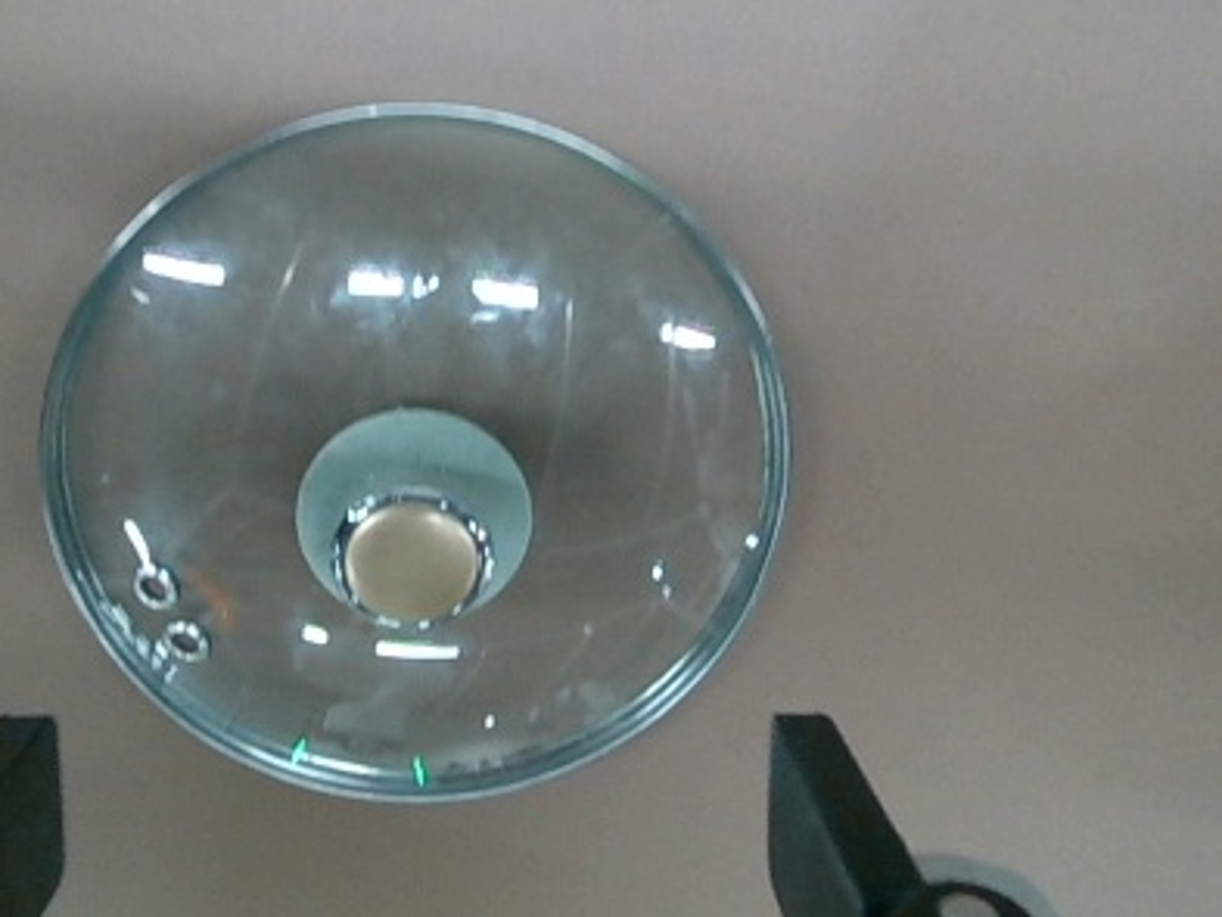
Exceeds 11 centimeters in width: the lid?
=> Yes
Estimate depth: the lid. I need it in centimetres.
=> Its depth is about 37.9 centimeters.
